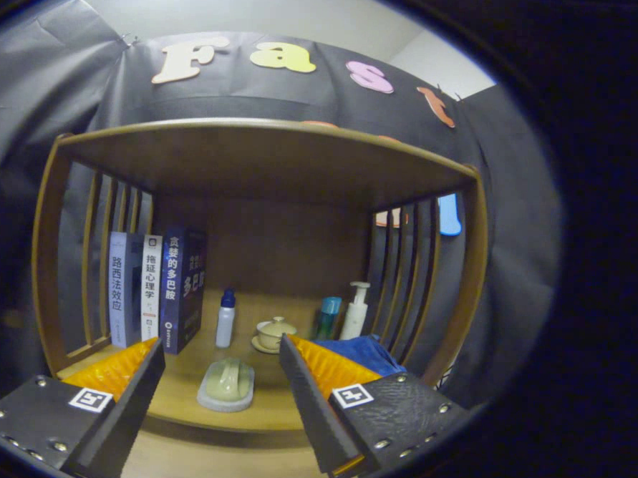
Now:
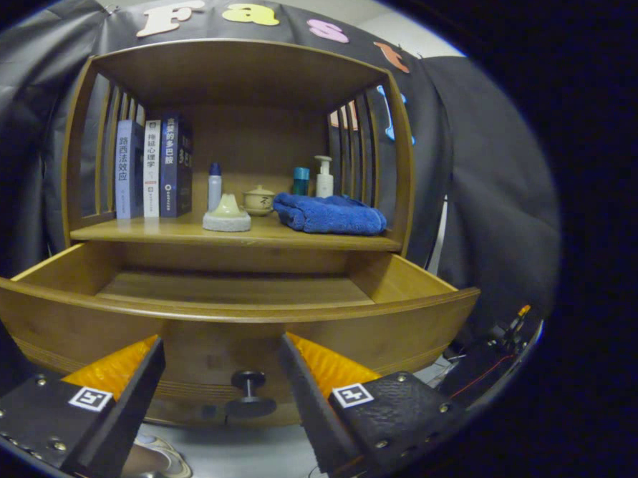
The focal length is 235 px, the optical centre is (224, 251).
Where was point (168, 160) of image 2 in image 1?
[169, 295]
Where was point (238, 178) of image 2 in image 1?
[256, 301]
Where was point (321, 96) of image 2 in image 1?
[371, 194]
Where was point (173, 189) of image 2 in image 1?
[174, 328]
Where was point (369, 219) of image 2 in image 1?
hidden
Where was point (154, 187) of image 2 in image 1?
[153, 321]
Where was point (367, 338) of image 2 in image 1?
out of view
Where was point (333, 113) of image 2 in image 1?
[382, 213]
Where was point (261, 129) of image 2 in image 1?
[291, 236]
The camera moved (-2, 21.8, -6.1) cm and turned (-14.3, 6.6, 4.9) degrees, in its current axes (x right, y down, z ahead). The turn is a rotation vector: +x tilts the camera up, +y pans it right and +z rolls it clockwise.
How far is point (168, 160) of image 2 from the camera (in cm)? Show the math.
In image 1: (169, 295)
Lens distortion: too large to triangulate
Depth: about 45.8 cm
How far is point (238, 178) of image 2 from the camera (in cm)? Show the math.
In image 1: (256, 301)
Lens distortion: too large to triangulate
Depth: about 62.7 cm
